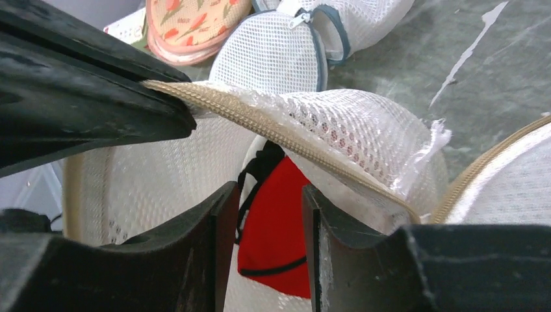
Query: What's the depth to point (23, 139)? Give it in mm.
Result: Around 75 mm
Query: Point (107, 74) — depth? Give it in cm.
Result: Around 6.1 cm
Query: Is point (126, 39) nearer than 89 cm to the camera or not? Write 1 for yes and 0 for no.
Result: 1
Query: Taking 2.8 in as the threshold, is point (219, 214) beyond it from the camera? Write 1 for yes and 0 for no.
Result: 1
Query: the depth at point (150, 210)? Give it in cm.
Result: Around 13.3 cm
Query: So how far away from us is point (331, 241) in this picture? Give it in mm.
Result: Around 73 mm
